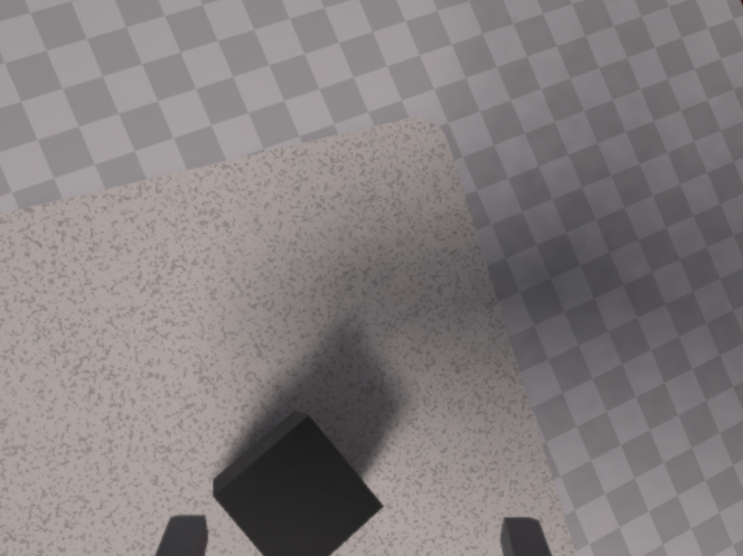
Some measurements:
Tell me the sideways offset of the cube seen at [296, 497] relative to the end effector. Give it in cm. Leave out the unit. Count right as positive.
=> -1.7
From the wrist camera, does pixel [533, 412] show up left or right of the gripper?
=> right
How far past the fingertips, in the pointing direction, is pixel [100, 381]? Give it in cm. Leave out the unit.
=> 7.2
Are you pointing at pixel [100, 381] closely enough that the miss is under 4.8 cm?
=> no
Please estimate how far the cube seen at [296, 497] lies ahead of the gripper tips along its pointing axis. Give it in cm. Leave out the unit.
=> 3.5
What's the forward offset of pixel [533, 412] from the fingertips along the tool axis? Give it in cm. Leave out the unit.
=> 8.9
